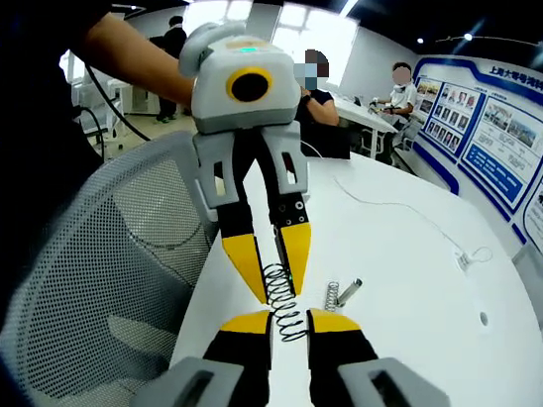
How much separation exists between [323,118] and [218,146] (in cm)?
102.8

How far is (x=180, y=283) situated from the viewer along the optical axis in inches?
10.77

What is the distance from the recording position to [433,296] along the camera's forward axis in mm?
279

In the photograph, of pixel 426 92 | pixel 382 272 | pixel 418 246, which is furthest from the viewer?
pixel 426 92

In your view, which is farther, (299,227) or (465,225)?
(465,225)

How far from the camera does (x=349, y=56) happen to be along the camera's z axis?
10.979 feet

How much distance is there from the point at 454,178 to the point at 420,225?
2.570 meters

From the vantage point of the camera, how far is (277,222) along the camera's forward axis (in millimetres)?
140

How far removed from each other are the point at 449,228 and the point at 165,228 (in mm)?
755

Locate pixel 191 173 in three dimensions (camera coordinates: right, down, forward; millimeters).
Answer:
(-123, -46, 303)

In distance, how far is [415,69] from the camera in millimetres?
3033

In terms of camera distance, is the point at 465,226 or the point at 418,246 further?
the point at 465,226

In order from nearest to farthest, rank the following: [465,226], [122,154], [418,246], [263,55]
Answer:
[263,55] < [122,154] < [418,246] < [465,226]

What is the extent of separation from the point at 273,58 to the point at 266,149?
68mm

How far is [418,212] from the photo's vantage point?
1.704ft

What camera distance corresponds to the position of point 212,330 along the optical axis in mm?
204

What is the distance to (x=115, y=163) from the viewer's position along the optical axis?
0.185 metres

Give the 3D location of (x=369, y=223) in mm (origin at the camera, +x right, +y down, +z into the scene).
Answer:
(215, 43, 425)

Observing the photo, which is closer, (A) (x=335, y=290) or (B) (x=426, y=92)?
(A) (x=335, y=290)

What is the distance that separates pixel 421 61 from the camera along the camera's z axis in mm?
2768

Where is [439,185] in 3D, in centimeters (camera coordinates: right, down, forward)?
(242.9, -29.4, 231.7)

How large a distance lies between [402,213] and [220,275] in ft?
1.601

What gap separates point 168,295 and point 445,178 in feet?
10.725
